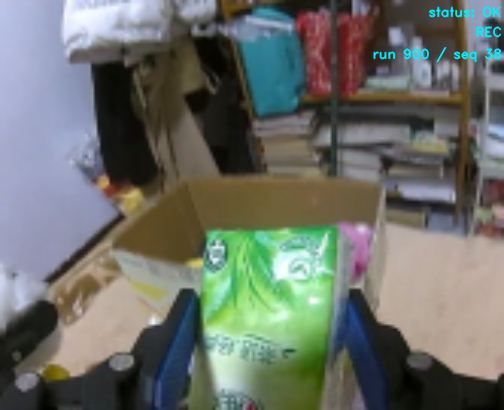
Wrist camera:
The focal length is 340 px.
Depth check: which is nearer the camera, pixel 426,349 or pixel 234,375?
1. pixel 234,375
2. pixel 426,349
1. pixel 234,375
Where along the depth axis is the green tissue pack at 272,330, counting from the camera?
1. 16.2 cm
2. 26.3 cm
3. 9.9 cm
3. 9.9 cm
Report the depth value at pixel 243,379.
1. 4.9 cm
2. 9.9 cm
2. 9.9 cm
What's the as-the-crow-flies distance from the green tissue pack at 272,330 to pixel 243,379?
2.0 cm.
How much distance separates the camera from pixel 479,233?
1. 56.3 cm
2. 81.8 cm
2. 81.8 cm
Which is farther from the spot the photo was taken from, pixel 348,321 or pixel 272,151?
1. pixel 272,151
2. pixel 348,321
1. pixel 272,151
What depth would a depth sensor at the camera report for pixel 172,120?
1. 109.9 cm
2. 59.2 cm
1. 109.9 cm
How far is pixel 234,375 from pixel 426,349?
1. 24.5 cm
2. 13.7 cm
1. 24.5 cm
